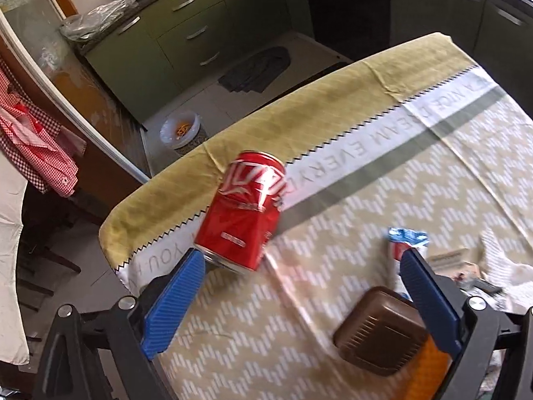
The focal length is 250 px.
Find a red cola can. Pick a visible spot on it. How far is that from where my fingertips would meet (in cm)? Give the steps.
Where the fingertips would meet: at (301, 248), depth ~ 13.1 cm
Red cola can: at (239, 222), depth ~ 19.8 cm
Forward = object depth - fingertip depth = 19.8 - 13.1 = 6.7 cm
Right of the fingertips ~ -5.1 cm
Down from the fingertips ~ -0.3 cm
Straight-line distance = sqrt(forward**2 + right**2 + down**2) = sqrt(6.7**2 + (-5.1)**2 + (-0.3)**2) = 8.4 cm
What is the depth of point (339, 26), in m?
1.157
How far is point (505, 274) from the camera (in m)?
0.177
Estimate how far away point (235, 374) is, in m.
0.185
